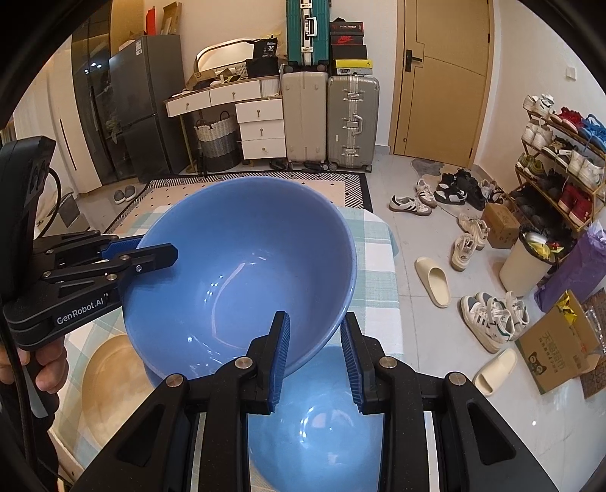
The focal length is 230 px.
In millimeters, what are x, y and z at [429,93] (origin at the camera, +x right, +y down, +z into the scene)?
(1127, -1624, 1592)

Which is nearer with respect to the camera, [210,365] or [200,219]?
[210,365]

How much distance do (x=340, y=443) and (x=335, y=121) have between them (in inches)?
72.64

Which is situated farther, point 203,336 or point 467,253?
point 467,253

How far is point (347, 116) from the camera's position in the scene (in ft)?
4.888

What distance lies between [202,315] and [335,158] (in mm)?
1842

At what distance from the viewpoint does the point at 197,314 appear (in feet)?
0.611

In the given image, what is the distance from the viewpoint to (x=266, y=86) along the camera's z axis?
1372 millimetres

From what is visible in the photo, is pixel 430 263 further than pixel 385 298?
Yes

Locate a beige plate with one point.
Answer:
(110,379)

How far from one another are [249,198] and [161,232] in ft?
0.294

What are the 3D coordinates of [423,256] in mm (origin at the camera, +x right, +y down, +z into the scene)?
(596, -27, 1154)

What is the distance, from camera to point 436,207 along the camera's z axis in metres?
1.473

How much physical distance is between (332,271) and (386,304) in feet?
0.857

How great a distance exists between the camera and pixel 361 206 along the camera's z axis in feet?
4.825

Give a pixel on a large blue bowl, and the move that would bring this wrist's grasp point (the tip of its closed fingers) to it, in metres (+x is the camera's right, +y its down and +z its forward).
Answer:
(242,273), offset (-0.069, -0.025, 0.089)

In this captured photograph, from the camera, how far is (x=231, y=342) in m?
0.178

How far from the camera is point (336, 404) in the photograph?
0.843 feet

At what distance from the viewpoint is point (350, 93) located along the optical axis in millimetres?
1348
